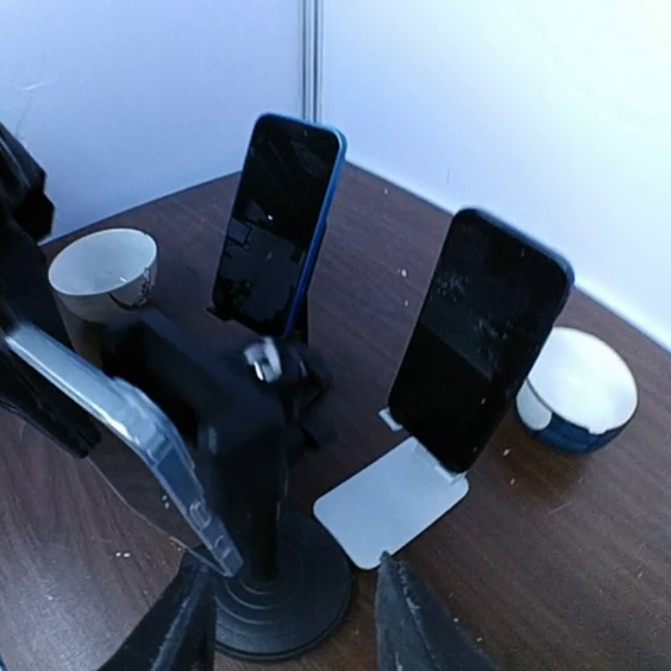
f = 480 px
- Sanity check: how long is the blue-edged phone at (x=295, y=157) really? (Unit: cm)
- 14.3 centimetres
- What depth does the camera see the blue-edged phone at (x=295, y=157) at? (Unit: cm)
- 28.5 centimetres
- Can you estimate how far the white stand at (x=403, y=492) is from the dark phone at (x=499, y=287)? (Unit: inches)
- 7.2 inches
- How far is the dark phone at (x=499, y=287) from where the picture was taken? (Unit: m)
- 0.218 metres
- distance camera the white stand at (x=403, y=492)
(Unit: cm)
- 33.2 centimetres
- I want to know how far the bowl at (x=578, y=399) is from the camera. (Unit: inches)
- 14.7 inches
